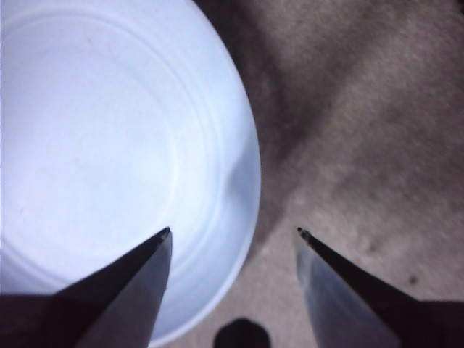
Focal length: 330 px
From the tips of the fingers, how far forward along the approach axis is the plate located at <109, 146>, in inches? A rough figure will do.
~2in
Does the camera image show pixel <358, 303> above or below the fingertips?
Below
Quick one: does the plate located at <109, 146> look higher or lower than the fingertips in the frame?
Higher
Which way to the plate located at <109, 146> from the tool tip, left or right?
Left
